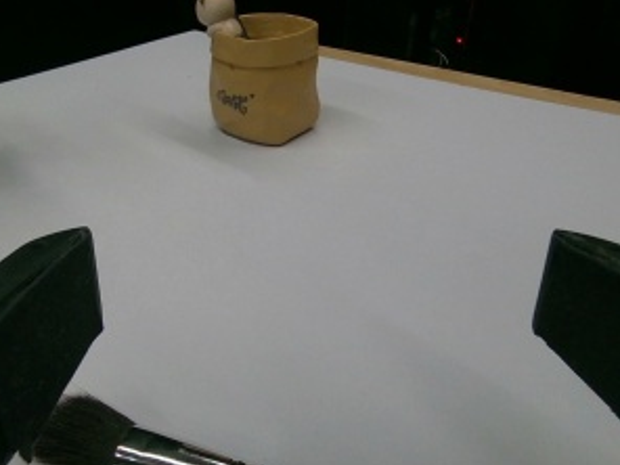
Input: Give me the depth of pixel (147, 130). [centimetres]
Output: 36.1 centimetres
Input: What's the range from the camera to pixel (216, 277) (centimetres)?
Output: 22.0 centimetres
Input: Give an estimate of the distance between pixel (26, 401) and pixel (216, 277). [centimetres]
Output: 15.7 centimetres
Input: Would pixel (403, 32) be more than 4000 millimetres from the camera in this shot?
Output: no
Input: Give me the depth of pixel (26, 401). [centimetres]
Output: 6.4 centimetres
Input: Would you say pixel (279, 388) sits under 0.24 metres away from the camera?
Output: yes
